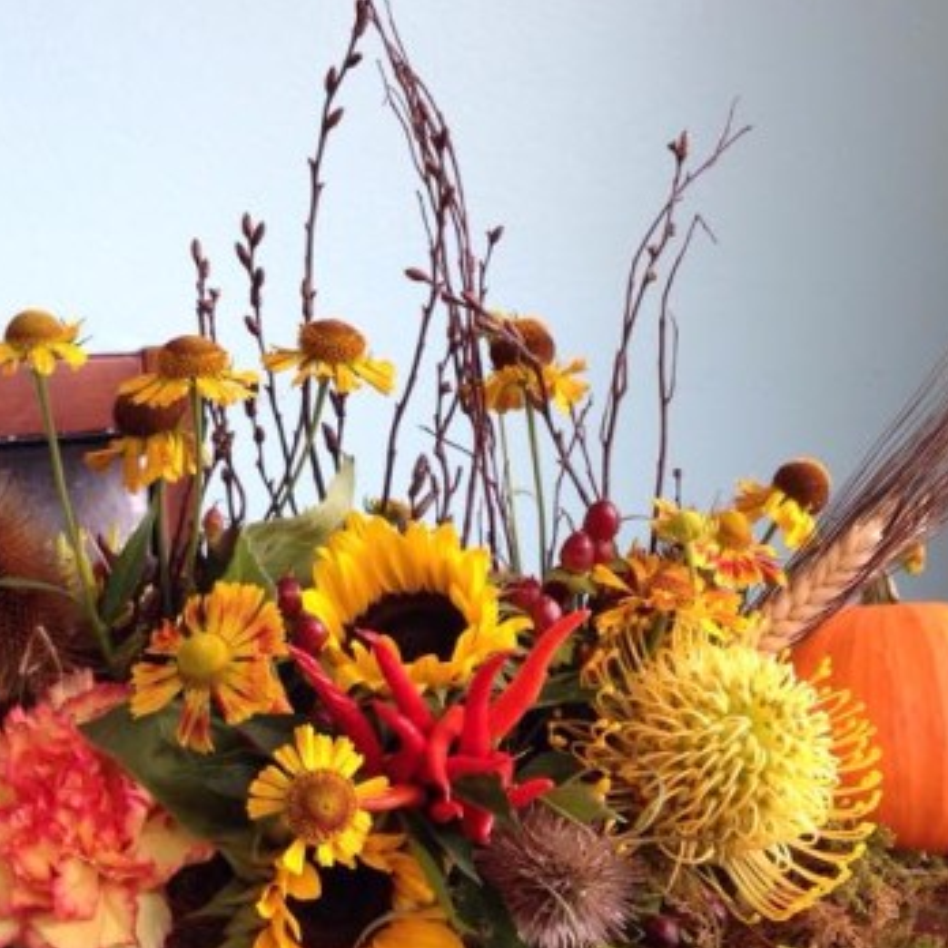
Find the depth of the red chili pepper at [532, 676]. Report lengths in centimetres.

60.6 centimeters

I'm trying to tell which is farther from the camera, the pink carnation at [58, 843] or the orange pumpkin at [943, 720].

The orange pumpkin

Estimate the camera's range to the floral arrangement at [431, 690]. Report lengths in centimetres.

62.5 centimeters

